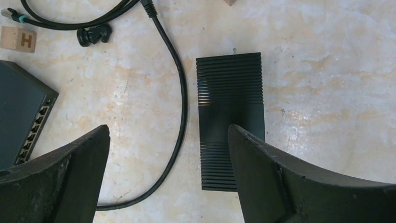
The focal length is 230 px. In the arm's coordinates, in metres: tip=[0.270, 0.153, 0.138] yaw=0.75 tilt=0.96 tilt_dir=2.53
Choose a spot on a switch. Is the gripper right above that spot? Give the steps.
Switch: pixel (2, 111)
Going straight down, the gripper lands at: (197, 121)
Error right in the image ~ -0.278 m
Error up in the image ~ 0.009 m
Image right, in the arm's axes = (cos(yaw), sin(yaw)) = (cos(0.75), sin(0.75)) = (0.732, 0.682)
Image up, in the arm's axes = (-sin(yaw), cos(yaw)) = (-0.682, 0.732)
Move = error right * image right + error up * image up = -0.278 * (0.732, 0.682) + 0.009 * (-0.682, 0.732) = (-0.210, -0.183) m
Target = tip + move = (0.270, 0.153) + (-0.210, -0.183) = (0.060, -0.030) m
Length of the move = sqrt((-0.210)**2 + (-0.183)**2) = 0.279 m
Lined up (within 0.02 m)? 0.279 >= 0.02, so no
